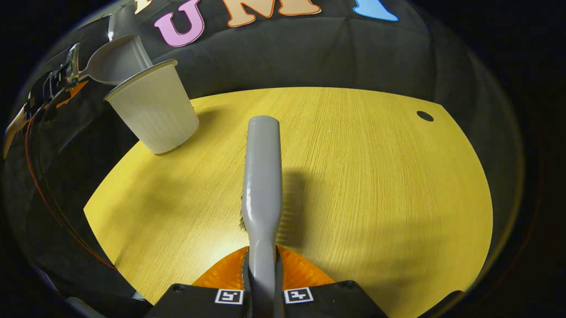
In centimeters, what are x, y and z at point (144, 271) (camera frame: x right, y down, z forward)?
(-19.4, 18.1, 13.6)

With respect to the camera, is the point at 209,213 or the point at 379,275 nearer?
the point at 379,275

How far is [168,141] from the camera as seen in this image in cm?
32.3

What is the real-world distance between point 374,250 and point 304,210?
0.103 meters

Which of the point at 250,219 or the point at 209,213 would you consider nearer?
the point at 250,219

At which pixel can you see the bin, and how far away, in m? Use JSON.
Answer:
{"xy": [153, 111], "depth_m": 0.258}

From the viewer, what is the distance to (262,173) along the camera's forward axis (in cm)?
13.3

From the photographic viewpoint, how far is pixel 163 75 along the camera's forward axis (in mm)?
236

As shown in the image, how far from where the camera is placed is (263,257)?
0.098 metres

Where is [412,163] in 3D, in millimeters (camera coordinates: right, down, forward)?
(213, 2, 228)

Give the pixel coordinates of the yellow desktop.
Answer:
(375, 190)

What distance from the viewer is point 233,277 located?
80mm

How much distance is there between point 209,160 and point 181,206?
0.105 metres

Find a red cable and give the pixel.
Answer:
(29, 162)

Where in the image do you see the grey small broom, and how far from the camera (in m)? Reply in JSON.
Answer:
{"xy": [262, 173], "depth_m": 0.133}

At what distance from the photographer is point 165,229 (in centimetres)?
19.1

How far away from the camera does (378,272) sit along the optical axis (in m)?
0.128

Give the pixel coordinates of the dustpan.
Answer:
[114,63]

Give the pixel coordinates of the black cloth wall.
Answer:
[294,50]

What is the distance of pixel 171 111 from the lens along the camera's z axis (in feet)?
0.956

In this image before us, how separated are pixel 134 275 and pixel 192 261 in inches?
5.00

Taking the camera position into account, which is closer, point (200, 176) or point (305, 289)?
point (305, 289)

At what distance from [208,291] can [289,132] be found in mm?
298
